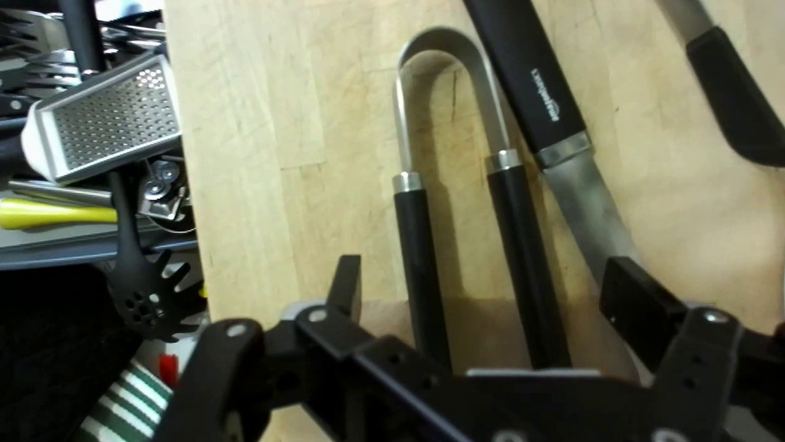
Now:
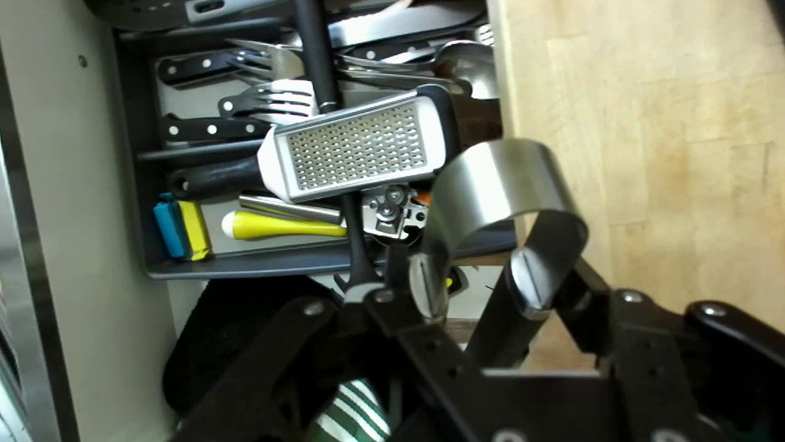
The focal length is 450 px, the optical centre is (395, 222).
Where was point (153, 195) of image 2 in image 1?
out of view
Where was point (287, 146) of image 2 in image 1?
[53, 122]
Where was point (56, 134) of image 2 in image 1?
out of view
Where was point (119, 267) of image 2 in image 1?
out of view
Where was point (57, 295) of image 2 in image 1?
out of view
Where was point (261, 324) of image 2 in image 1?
[28, 322]
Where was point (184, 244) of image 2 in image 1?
out of view
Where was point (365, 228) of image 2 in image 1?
[140, 211]
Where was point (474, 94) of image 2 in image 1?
hidden
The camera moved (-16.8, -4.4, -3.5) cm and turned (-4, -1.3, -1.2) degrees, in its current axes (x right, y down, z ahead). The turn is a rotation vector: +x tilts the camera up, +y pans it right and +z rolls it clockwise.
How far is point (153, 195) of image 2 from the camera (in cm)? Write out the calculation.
In image 1: out of view, so can't triangulate
Estimated depth: about 40.9 cm
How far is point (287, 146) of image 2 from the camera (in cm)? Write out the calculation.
In image 1: (53, 122)
Lens distortion: small
Corrected for the turn = (53, 122) rotated by (4, 1.3, 1.2) degrees = (65, 83)
Parallax in x = 65 - 287 = -222 px
Pixels from centre = 65 - 395 = -330 px
Depth = (focal length * move right - pixels from centre * move ahead) / parallax = (450 * (-16.8) - (-330) * (-3.5)) / (-222) = (-7560 - 1155) / (-222) = -8715 / (-222) = 39.3 cm
